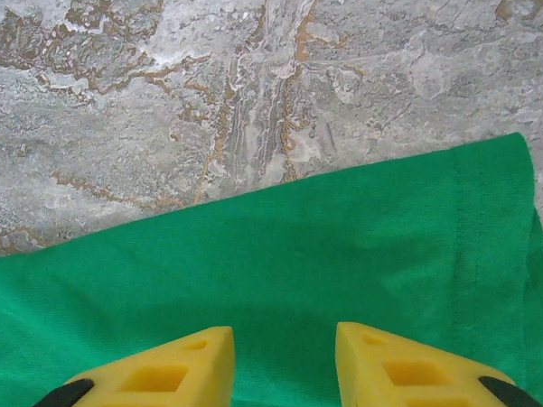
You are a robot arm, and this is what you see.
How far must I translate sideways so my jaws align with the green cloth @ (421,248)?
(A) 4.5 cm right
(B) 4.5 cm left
(A)
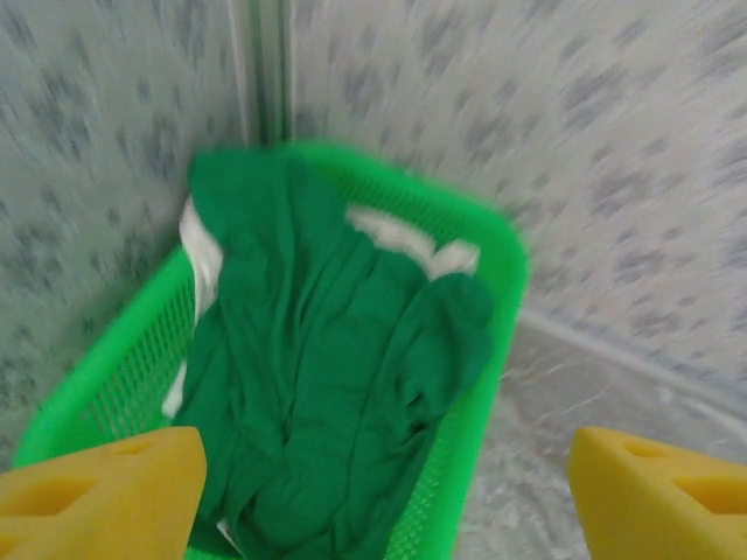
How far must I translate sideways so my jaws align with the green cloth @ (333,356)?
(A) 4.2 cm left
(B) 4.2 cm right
(A)
